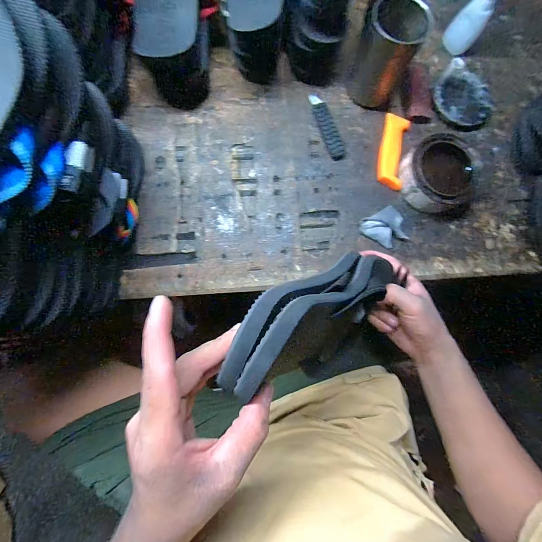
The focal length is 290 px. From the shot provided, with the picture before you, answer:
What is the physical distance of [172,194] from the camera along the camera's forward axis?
0.427 meters

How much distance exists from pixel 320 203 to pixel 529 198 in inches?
12.91

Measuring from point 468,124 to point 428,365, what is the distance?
38.4 centimetres

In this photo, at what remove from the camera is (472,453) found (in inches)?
13.03

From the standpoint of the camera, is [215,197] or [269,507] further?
[215,197]

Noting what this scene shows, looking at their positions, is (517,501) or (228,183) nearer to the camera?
(517,501)

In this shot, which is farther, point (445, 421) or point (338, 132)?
point (338, 132)

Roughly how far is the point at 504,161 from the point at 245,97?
42.8cm

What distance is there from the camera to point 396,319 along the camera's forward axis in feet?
1.242

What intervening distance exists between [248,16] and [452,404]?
0.541 meters

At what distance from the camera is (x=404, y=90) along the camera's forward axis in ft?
1.460

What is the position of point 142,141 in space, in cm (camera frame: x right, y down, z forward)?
(-18.7, -18.8, 42.0)

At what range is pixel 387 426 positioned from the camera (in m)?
0.399

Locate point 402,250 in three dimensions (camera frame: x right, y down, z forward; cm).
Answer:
(20.2, -3.2, 44.3)

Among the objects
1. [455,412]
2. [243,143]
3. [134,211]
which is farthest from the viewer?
[243,143]

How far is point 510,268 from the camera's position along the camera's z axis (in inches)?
18.00

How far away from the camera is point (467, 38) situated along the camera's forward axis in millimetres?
467

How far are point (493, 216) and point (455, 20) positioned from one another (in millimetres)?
321

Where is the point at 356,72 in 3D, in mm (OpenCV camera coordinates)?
(130, -305, 444)

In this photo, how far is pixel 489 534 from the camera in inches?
12.31

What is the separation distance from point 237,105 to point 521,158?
45.1cm

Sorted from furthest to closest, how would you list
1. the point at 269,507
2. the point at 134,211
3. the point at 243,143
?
1. the point at 243,143
2. the point at 134,211
3. the point at 269,507

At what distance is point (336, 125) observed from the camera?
454 mm
